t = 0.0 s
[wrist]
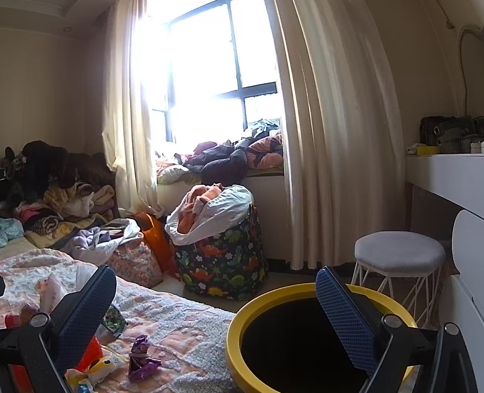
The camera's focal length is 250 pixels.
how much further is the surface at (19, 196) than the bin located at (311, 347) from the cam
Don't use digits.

eighty centimetres

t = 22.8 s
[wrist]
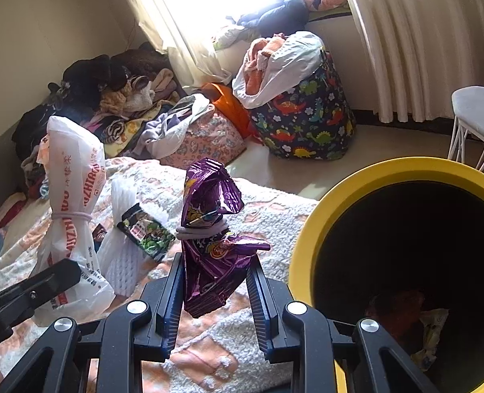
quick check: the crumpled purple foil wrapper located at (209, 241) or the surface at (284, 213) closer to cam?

the crumpled purple foil wrapper located at (209, 241)

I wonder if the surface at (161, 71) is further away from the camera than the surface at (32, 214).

yep

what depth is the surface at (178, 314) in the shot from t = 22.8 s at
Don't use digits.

eight centimetres

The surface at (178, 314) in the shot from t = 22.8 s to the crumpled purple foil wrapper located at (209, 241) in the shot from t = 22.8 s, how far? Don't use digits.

four centimetres

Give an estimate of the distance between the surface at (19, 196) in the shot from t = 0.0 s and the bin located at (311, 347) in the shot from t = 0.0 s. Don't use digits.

one hundred eighty-seven centimetres

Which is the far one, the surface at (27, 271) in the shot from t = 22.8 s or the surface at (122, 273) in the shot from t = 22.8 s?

the surface at (27, 271) in the shot from t = 22.8 s

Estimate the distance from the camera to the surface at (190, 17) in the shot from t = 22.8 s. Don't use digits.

one hundred thirty-two centimetres

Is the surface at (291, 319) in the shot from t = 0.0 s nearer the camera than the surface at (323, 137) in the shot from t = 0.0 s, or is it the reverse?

the surface at (291, 319) in the shot from t = 0.0 s

